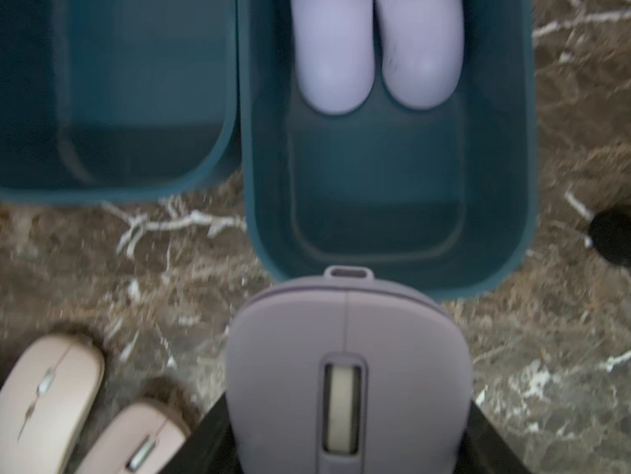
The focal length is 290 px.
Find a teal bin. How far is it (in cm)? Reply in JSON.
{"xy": [392, 189], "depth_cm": 22.3}
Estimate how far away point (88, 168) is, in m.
0.216
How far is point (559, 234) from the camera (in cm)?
23.1
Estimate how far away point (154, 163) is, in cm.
21.8
